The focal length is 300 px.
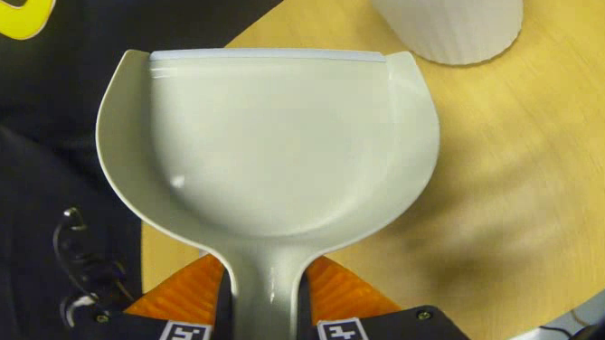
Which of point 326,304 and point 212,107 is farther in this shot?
point 212,107

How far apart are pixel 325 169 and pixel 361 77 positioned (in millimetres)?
76

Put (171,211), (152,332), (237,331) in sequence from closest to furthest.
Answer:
(152,332), (237,331), (171,211)

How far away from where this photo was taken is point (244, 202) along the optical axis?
0.165 m

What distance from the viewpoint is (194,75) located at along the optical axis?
0.172 metres

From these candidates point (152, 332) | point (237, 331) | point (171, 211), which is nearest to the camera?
point (152, 332)

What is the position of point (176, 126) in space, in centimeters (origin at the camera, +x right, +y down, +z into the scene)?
(-7.9, -3.0, 16.8)

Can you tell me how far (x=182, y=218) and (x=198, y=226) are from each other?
0.010 meters

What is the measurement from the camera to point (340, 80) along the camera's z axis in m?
0.183

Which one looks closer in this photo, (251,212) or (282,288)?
(282,288)

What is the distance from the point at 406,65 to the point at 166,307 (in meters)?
0.204

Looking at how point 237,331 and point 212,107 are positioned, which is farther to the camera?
point 212,107

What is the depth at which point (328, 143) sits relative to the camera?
0.178 m

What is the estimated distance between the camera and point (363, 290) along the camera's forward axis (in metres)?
0.109

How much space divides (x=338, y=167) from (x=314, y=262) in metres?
0.069

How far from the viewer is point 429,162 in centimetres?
14.0

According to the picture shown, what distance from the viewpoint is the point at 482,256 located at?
0.229 m

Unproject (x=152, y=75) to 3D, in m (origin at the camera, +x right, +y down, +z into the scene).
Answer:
(-0.102, -0.071, 0.168)

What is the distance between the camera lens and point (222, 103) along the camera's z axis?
0.173 metres

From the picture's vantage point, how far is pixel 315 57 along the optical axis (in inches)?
7.06

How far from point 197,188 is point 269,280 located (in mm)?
78

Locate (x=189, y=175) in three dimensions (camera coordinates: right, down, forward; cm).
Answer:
(-6.7, 0.6, 16.4)

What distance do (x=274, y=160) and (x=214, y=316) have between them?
0.108 m
